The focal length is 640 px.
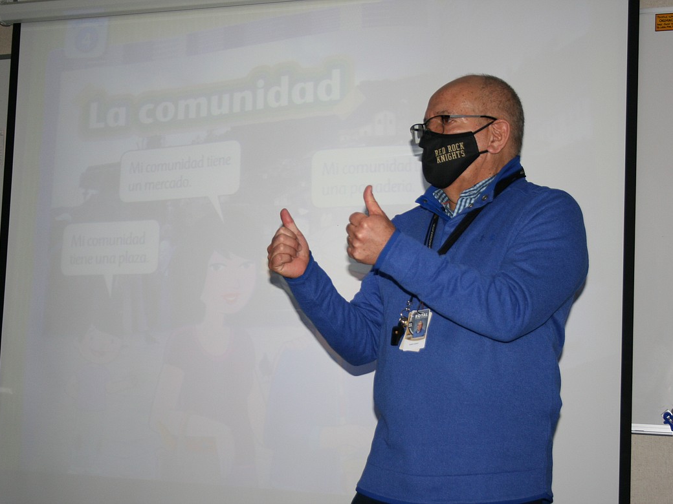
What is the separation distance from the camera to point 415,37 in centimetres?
256

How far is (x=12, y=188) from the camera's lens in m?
2.91

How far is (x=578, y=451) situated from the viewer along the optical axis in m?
2.26

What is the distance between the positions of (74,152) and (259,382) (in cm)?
134

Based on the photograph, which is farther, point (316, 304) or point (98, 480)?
point (98, 480)

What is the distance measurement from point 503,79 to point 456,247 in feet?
3.97

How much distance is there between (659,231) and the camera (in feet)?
7.80

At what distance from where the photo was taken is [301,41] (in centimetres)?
269

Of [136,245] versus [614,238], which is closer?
[614,238]

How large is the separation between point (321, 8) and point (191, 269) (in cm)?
123

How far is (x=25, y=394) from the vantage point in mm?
2783

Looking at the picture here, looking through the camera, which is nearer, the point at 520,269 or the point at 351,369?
the point at 520,269

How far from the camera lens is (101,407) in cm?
269

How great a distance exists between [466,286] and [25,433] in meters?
2.30

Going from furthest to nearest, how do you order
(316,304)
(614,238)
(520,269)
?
(614,238) → (316,304) → (520,269)

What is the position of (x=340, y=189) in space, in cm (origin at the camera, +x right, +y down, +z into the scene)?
(1, -25, 257)

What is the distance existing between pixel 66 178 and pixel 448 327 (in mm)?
2092

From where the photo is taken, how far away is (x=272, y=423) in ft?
8.22

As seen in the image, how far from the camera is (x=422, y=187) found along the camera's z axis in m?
2.50

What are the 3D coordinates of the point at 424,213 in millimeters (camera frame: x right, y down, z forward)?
(252, -110, 1826)

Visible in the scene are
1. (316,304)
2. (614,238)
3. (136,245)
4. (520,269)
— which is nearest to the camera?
(520,269)

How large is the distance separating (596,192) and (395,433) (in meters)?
1.37

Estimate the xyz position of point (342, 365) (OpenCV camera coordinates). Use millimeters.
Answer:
(24, 444, 2504)
